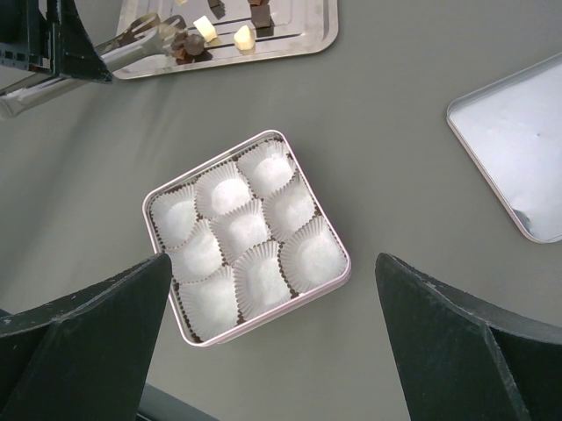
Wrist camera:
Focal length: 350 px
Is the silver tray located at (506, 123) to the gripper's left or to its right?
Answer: Right
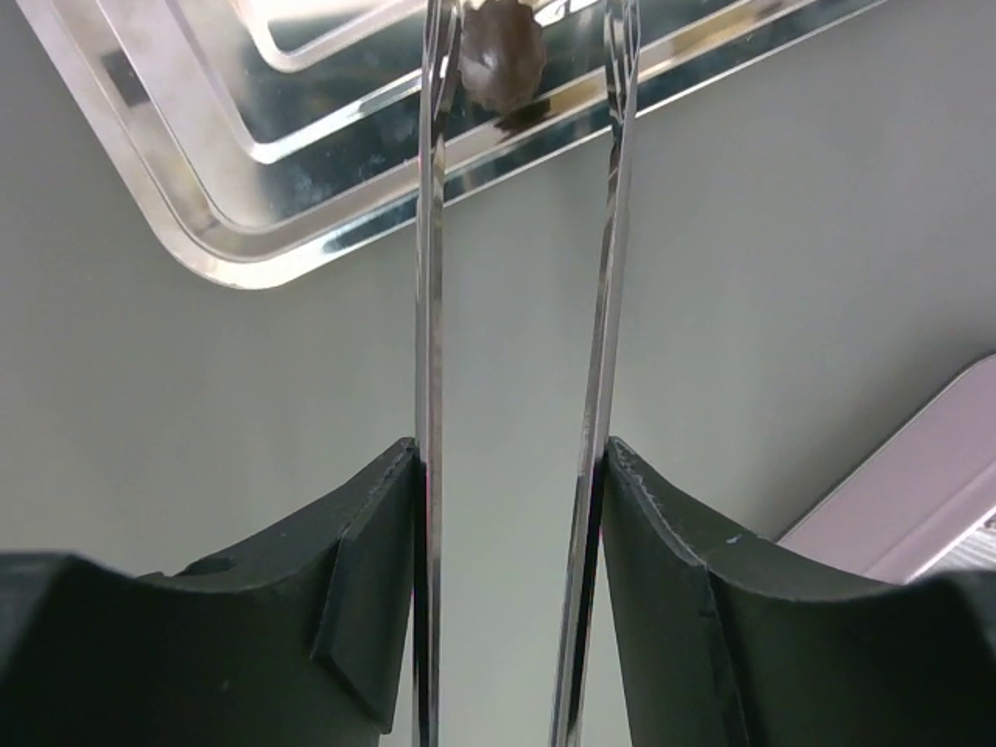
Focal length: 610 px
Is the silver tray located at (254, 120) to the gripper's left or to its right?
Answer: Left
